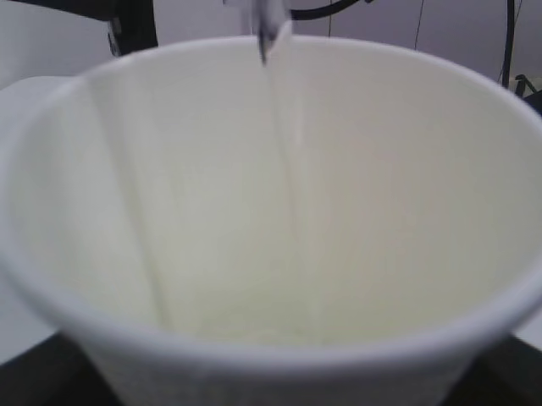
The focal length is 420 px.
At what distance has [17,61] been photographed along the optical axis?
23.39 inches

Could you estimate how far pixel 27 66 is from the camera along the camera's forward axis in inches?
23.90

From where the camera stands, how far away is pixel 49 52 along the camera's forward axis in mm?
618
